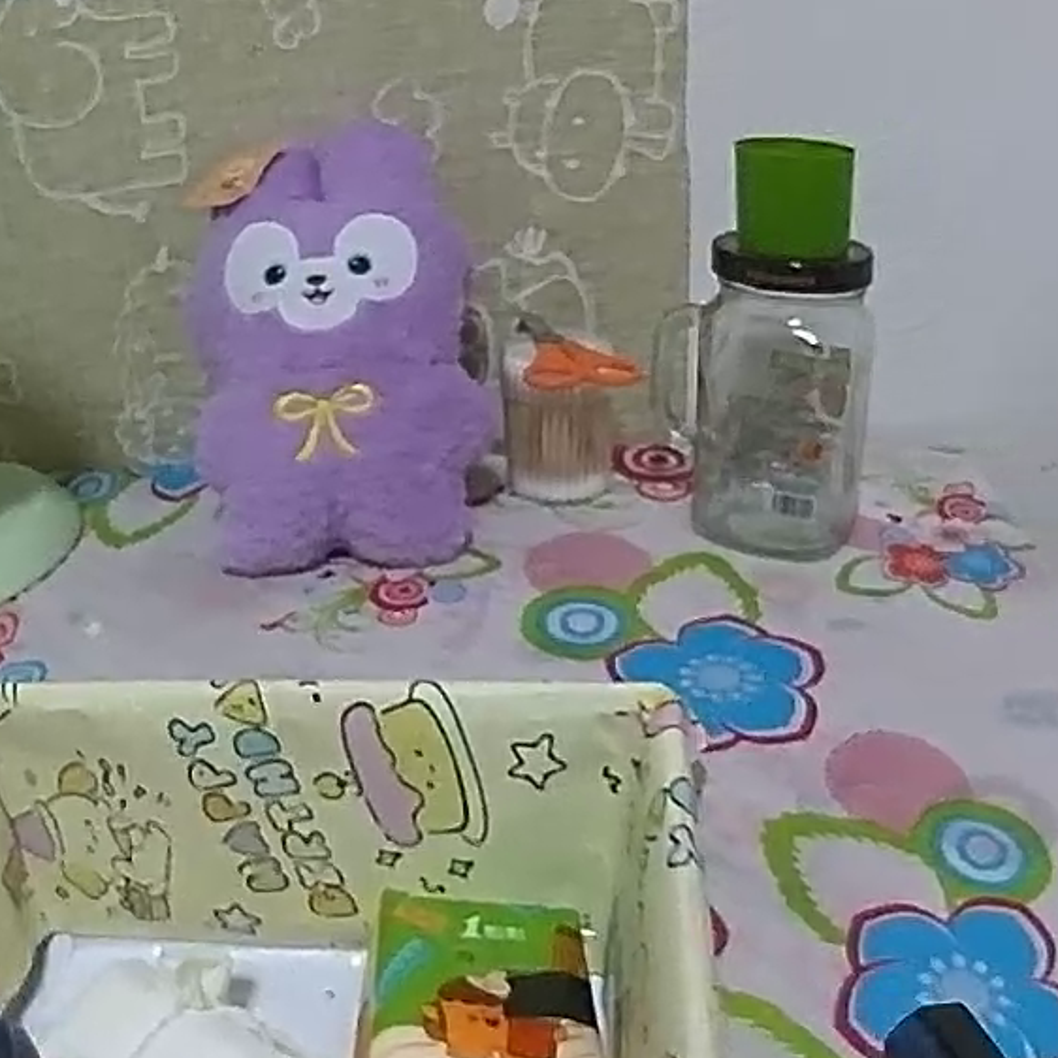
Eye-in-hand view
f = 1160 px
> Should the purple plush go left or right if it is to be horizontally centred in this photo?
right
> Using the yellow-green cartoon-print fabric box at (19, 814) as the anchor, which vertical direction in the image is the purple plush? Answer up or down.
up
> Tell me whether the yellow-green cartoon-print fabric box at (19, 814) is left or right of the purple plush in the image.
left
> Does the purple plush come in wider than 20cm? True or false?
false
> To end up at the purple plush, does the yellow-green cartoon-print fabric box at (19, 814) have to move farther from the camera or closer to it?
farther
